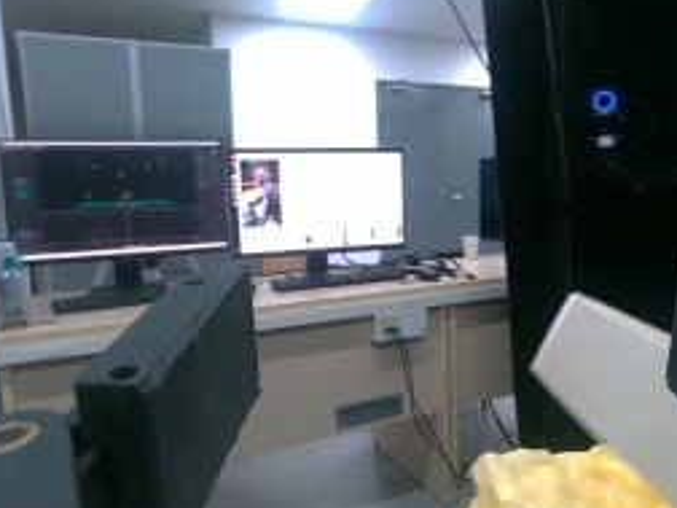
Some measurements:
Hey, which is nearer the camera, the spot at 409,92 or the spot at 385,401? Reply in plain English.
Comparing the spot at 409,92 and the spot at 385,401, the smaller distance from the camera belongs to the spot at 385,401.
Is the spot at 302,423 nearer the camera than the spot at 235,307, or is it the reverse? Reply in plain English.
From the camera's viewpoint, the closer of the spot at 302,423 and the spot at 235,307 is the spot at 235,307.
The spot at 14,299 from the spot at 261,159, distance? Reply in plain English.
The straight-line distance between the spot at 14,299 and the spot at 261,159 is 80 centimetres.
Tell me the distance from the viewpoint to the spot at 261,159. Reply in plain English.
The distance between the lens and the spot at 261,159 is 190 centimetres.
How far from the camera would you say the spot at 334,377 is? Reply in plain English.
The camera is separated from the spot at 334,377 by 167 centimetres.
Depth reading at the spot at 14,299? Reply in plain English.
The distance between the lens and the spot at 14,299 is 143 centimetres.
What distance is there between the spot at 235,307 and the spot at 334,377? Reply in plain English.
The distance from the spot at 235,307 to the spot at 334,377 is 162 centimetres.
